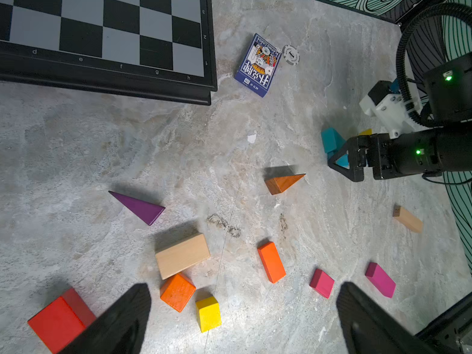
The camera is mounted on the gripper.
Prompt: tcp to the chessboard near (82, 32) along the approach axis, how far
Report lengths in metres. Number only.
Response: 0.212

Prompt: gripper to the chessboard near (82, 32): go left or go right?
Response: left

